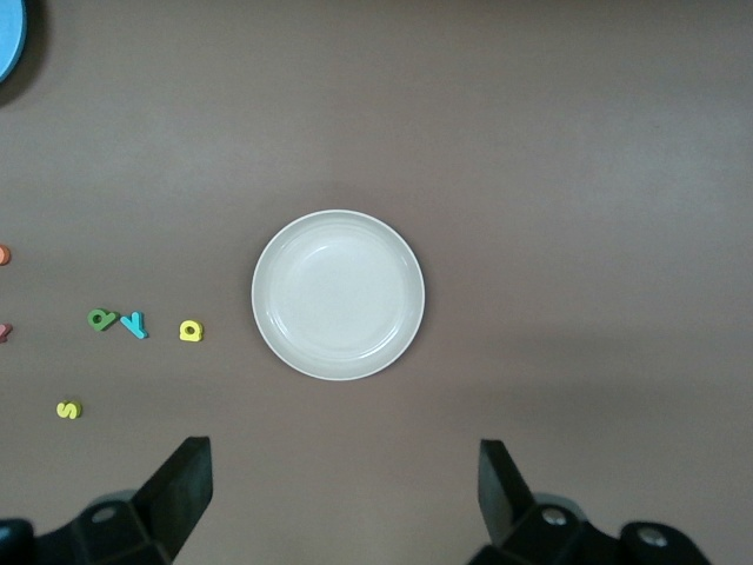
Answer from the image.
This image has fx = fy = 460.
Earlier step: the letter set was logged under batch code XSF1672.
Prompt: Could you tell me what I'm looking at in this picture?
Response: A pale round plate sits on a plain grey-brown surface with a few small colourful letter-shaped pieces to its left, part of a blue object in the top left corner, and two black gripper fingers at the bottom.

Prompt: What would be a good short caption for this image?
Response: A robot gripper hovers over a plate and scattered colourful letters.

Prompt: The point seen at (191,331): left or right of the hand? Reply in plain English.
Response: That's left.

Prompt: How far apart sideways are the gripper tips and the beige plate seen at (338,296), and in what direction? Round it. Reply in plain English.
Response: Maybe 3 centimetres left.

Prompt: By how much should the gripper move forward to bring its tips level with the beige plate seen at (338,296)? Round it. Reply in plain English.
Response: Approximately 38 centimetres.

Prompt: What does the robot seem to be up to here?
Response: Possibly sorting small letters onto a plate

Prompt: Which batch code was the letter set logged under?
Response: The letter set was logged under batch code XSF1672.

